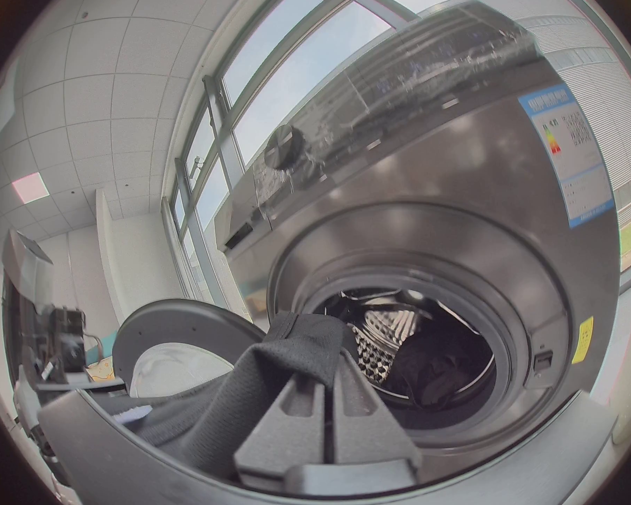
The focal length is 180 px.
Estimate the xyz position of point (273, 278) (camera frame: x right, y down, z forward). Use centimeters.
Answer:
(-7.0, 4.3, 29.8)

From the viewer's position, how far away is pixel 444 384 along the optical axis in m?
0.223

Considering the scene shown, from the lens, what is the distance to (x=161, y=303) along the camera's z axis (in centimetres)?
27.9

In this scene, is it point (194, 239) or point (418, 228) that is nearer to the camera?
point (418, 228)

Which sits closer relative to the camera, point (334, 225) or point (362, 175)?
point (362, 175)

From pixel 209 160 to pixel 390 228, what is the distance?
2.230 meters

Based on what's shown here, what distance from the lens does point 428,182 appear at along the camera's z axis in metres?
0.127

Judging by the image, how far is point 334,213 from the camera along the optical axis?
7.62 inches

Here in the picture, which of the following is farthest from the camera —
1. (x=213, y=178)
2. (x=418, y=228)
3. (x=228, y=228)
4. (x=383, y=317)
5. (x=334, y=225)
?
(x=213, y=178)

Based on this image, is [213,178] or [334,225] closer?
[334,225]

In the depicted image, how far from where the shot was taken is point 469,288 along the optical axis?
0.130 meters

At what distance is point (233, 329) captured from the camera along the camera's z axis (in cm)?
29.4

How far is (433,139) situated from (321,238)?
15.8 cm

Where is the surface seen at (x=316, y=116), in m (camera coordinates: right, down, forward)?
(0.000, -0.149, 0.169)

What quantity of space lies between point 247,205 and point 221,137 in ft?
5.170

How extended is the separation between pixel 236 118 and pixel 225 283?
1782 mm

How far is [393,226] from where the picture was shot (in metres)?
0.165

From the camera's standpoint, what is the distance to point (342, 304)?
56.3 centimetres

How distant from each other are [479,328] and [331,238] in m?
0.185

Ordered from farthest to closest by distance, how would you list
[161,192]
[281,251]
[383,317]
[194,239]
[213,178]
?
[161,192] > [194,239] > [213,178] > [383,317] > [281,251]

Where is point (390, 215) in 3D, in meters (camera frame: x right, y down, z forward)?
(0.071, -0.035, 0.163)

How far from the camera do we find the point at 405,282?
16.4 cm

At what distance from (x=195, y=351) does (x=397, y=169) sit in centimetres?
41.4
